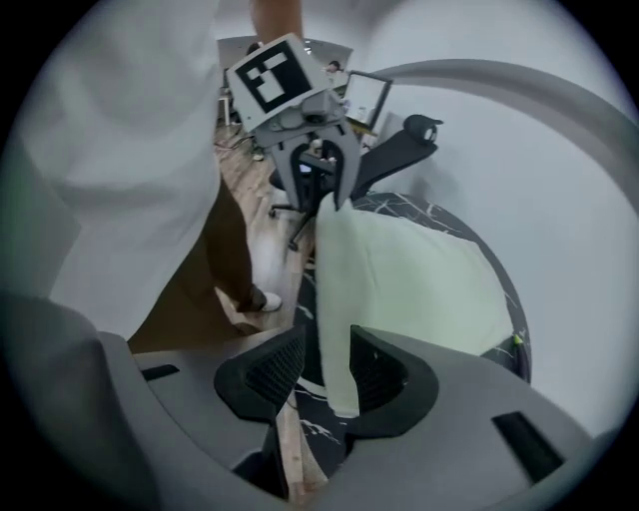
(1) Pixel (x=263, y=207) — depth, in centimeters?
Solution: 121.1 cm.
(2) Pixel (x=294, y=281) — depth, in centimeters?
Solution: 91.0 cm.
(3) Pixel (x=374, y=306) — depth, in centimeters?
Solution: 18.5 cm.
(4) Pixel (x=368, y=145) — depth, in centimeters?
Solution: 159.1 cm.
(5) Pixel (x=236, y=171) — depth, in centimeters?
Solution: 146.3 cm.
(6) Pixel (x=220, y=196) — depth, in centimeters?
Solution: 20.9 cm.
